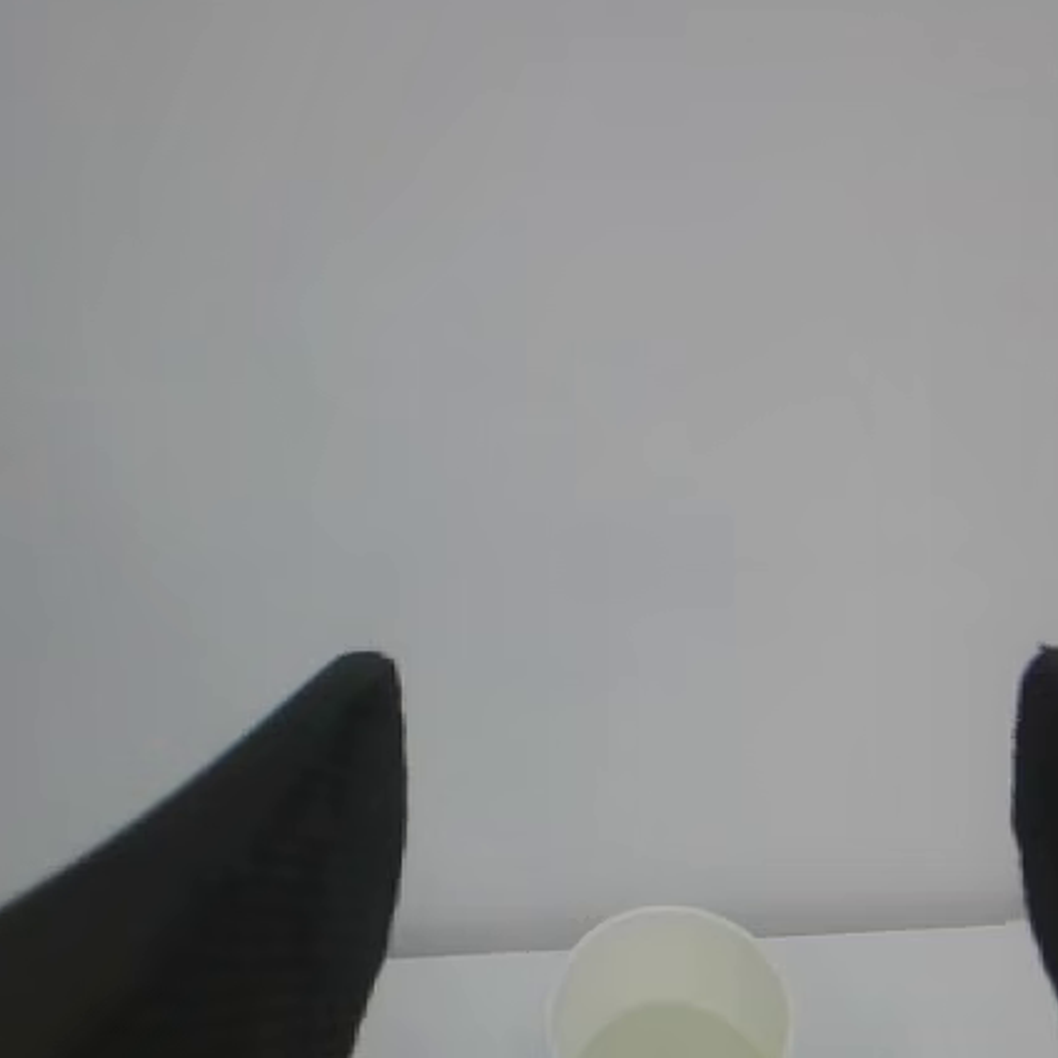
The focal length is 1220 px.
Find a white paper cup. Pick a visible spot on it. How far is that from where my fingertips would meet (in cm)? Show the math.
Where the fingertips would meet: pixel (709, 741), depth ≈ 12.0 cm
White paper cup: pixel (655, 959), depth ≈ 43.1 cm
Ahead = object depth - fingertip depth = 43.1 - 12.0 = 31.1 cm
Right of the fingertips ≈ -1.3 cm
Down from the fingertips ≈ 15.7 cm
Distance = √(ahead² + right² + down²) = √(31.1² + (-1.3)² + 15.7²) = 34.9 cm
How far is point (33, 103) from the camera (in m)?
0.421
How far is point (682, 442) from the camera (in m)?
0.489
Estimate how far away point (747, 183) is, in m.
0.449
